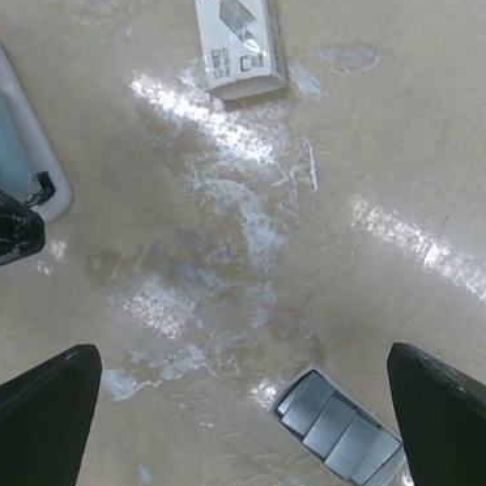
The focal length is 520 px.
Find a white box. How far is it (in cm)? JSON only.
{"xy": [234, 1], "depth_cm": 22.2}
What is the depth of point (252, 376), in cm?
24.2
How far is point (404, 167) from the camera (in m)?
0.225
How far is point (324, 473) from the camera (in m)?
0.236
